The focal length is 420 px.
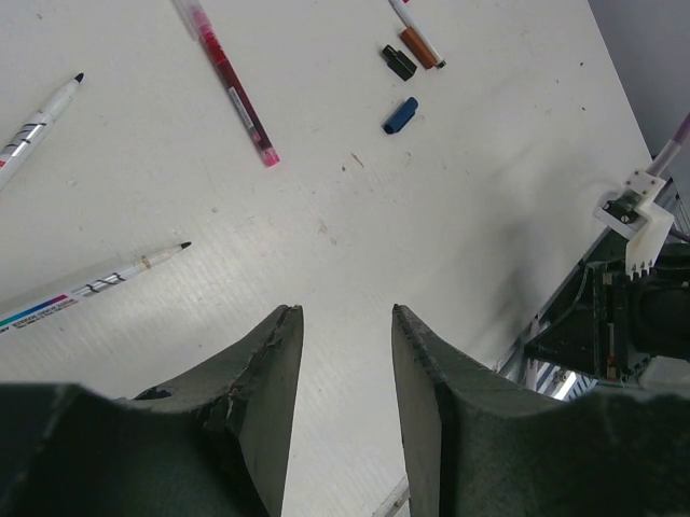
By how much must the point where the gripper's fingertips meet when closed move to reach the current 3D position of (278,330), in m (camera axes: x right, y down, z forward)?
(-0.018, 0.000, -0.035)

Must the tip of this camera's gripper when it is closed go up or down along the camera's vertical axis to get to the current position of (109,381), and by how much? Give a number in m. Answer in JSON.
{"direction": "down", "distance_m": 0.050}

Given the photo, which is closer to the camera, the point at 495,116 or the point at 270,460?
the point at 270,460

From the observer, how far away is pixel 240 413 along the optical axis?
0.225 feet

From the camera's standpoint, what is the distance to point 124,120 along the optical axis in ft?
0.851

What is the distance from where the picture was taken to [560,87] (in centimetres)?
51.7

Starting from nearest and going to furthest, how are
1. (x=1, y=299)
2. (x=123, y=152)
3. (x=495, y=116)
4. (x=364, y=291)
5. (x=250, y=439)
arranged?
(x=250, y=439) → (x=1, y=299) → (x=123, y=152) → (x=364, y=291) → (x=495, y=116)

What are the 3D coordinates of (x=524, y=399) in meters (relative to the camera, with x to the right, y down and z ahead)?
(0.029, 0.022, 0.068)

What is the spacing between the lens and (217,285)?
0.278 meters

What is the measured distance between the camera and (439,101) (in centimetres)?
40.4

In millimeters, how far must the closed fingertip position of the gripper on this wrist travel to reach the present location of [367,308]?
188

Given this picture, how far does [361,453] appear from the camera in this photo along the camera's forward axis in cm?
31.9

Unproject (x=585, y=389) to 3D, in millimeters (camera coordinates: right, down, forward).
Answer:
(274, 144, 477)

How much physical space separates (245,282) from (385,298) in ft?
0.385

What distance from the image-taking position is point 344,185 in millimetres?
338

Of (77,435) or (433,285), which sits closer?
(77,435)

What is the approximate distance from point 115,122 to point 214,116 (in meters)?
0.061

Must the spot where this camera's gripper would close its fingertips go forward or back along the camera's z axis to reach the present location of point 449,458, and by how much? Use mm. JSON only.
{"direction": "back", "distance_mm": 86}

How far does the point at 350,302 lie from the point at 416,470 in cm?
23.6

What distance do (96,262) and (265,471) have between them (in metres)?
0.205

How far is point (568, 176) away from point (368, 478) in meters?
0.412

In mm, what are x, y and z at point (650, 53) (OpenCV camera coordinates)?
(435, -299, 596)

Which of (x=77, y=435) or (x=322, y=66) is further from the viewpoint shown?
(x=322, y=66)

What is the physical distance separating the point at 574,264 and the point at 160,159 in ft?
1.476

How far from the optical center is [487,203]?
424 millimetres

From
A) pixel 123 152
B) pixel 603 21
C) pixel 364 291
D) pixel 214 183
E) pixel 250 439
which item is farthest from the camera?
pixel 603 21

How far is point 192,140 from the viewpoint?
0.916ft
